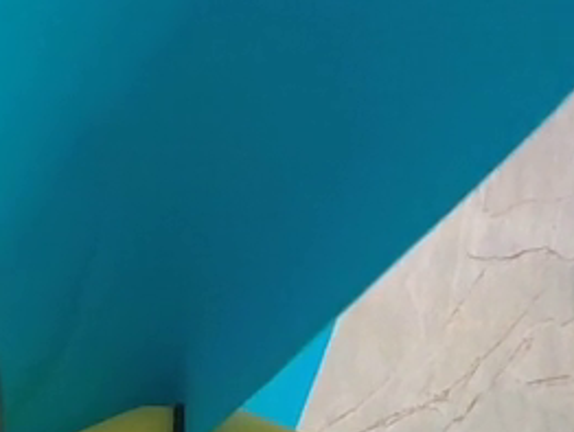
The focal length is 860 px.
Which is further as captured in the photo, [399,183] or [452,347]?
[452,347]

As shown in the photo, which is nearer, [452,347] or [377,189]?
[377,189]

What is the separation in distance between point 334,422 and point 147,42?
62 millimetres

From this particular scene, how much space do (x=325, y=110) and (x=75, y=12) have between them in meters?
0.03

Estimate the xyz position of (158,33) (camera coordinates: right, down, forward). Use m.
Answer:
(-0.013, -0.019, 0.086)

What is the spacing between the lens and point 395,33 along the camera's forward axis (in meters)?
0.10

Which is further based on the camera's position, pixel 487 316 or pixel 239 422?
pixel 487 316

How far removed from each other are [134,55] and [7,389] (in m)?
0.04

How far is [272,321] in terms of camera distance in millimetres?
96

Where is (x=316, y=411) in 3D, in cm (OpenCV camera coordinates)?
(0.4, 2.6, 11.9)

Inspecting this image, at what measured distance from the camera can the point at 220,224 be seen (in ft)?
0.30

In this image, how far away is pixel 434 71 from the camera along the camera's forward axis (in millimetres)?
98

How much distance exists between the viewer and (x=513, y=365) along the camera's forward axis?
15.9 cm

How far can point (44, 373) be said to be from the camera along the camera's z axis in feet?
0.28

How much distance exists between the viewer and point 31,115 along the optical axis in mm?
78

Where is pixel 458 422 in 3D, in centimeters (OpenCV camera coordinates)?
(2.7, 3.3, 14.7)

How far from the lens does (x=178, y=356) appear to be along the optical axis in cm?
9.1

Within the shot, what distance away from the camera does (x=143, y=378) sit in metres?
0.09

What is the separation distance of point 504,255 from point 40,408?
92mm
